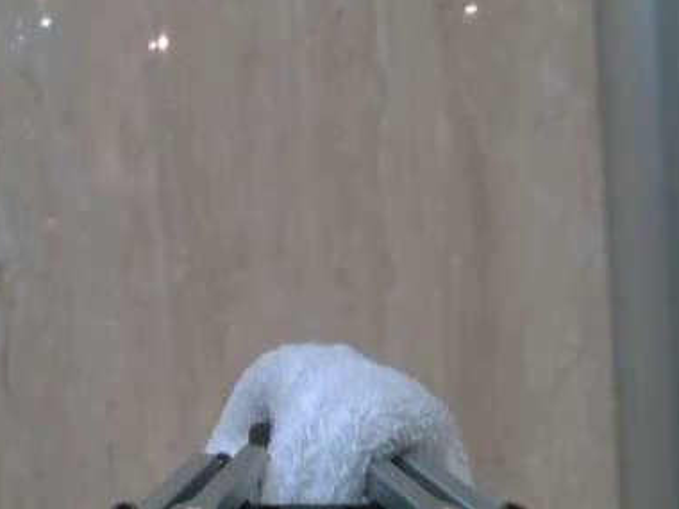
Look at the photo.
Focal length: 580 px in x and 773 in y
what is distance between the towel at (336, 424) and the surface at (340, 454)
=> 0.3in
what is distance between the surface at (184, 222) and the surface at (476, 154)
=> 6.6in
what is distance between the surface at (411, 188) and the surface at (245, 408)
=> 6.7in
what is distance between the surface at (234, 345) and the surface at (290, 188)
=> 2.9in
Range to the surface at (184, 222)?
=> 12.5in
